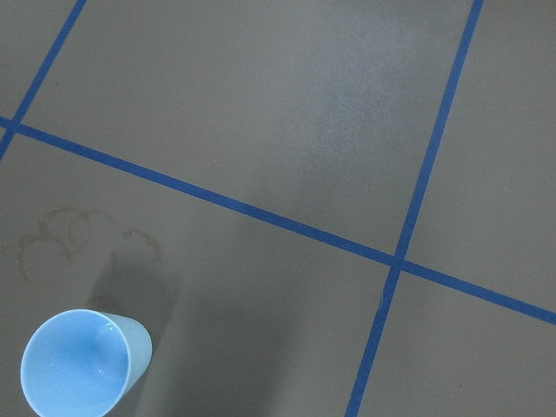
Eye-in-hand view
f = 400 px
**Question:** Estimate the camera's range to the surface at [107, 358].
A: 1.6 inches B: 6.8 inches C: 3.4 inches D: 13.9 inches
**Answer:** D

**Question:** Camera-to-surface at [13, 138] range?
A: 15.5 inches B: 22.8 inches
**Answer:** A

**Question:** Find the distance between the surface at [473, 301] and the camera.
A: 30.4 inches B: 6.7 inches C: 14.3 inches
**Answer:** C

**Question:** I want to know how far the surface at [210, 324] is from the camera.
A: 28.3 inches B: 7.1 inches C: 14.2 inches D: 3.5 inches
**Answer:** C

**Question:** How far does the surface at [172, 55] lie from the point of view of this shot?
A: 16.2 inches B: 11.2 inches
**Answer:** A

